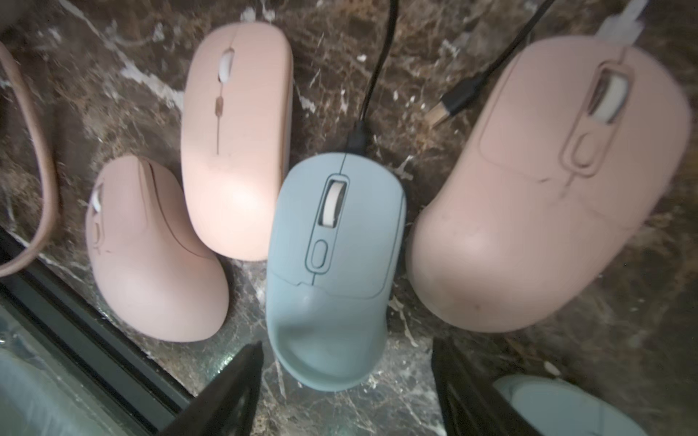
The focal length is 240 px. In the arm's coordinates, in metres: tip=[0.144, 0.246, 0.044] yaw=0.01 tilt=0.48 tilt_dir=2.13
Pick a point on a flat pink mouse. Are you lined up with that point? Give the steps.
Flat pink mouse: at (238, 152)
Going straight down, the gripper lands at: (349, 353)
Gap right in the picture ~ -0.054 m
Gap up in the picture ~ 0.077 m
Picture right, in the arm's axes = (cos(yaw), sin(yaw)) = (cos(0.01), sin(0.01)) = (1.000, 0.010)
Picture up, in the arm's axes = (-sin(yaw), cos(yaw)) = (-0.010, 1.000)
Move = gap right * picture right + gap up * picture up = -0.054 * (1.000, 0.010) + 0.077 * (-0.010, 1.000) = (-0.055, 0.076) m
Goal = tip + move = (0.144, 0.246) + (-0.055, 0.076) = (0.089, 0.322) m
Distance to move = sqrt((-0.055)**2 + 0.076**2) = 0.094 m
Lined up (within 0.02 m)? 0.094 >= 0.02, so no
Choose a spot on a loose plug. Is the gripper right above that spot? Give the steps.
Loose plug: at (448, 105)
Going straight down, the gripper lands at: (349, 353)
Gap right in the picture ~ 0.037 m
Gap up in the picture ~ 0.095 m
Picture right, in the arm's axes = (cos(yaw), sin(yaw)) = (cos(0.01), sin(0.01)) = (1.000, 0.010)
Picture up, in the arm's axes = (-sin(yaw), cos(yaw)) = (-0.010, 1.000)
Move = gap right * picture right + gap up * picture up = 0.037 * (1.000, 0.010) + 0.095 * (-0.010, 1.000) = (0.036, 0.095) m
Goal = tip + move = (0.144, 0.246) + (0.036, 0.095) = (0.180, 0.341) m
Distance to move = sqrt(0.036**2 + 0.095**2) = 0.102 m
Lined up (within 0.02 m)? 0.102 >= 0.02, so no
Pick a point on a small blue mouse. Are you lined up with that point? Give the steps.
Small blue mouse: at (332, 265)
Going straight down, the gripper lands at: (349, 353)
Gap right in the picture ~ -0.007 m
Gap up in the picture ~ 0.033 m
Picture right, in the arm's axes = (cos(yaw), sin(yaw)) = (cos(0.01), sin(0.01)) = (1.000, 0.010)
Picture up, in the arm's axes = (-sin(yaw), cos(yaw)) = (-0.010, 1.000)
Move = gap right * picture right + gap up * picture up = -0.007 * (1.000, 0.010) + 0.033 * (-0.010, 1.000) = (-0.007, 0.033) m
Goal = tip + move = (0.144, 0.246) + (-0.007, 0.033) = (0.137, 0.279) m
Distance to move = sqrt((-0.007)**2 + 0.033**2) = 0.034 m
Lined up (within 0.02 m)? 0.034 >= 0.02, so no
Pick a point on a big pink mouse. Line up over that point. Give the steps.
Big pink mouse: at (547, 197)
Going straight down, the gripper lands at: (349, 353)
Gap right in the picture ~ 0.062 m
Gap up in the picture ~ 0.057 m
Picture right, in the arm's axes = (cos(yaw), sin(yaw)) = (cos(0.01), sin(0.01)) = (1.000, 0.010)
Picture up, in the arm's axes = (-sin(yaw), cos(yaw)) = (-0.010, 1.000)
Move = gap right * picture right + gap up * picture up = 0.062 * (1.000, 0.010) + 0.057 * (-0.010, 1.000) = (0.061, 0.058) m
Goal = tip + move = (0.144, 0.246) + (0.061, 0.058) = (0.205, 0.304) m
Distance to move = sqrt(0.061**2 + 0.058**2) = 0.084 m
Lined up to begin with (within 0.02 m)? 0.084 >= 0.02, so no
